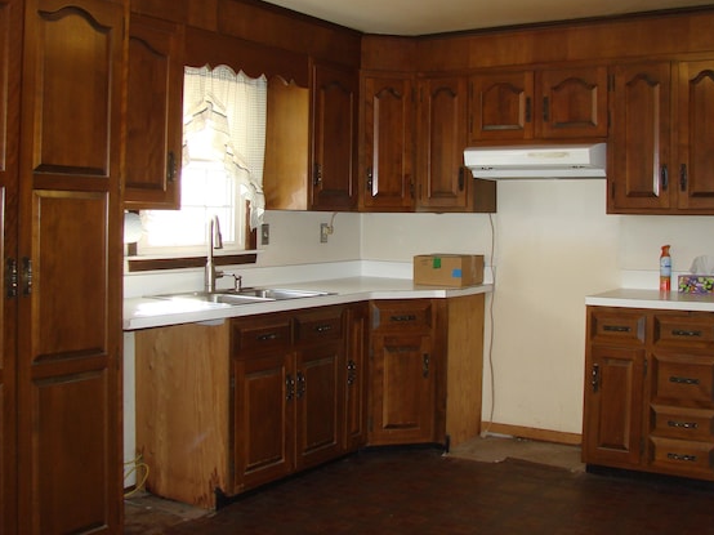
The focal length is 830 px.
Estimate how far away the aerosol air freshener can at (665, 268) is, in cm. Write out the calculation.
Opposite edges: (665, 244), (665, 292)
Actual size ≈ 25.9 cm
Size in pixels = 292 - 244 = 48 px
Depth = focal length * actual size / size in pixels = 830 * 25.9 / 48 = 447.9 cm
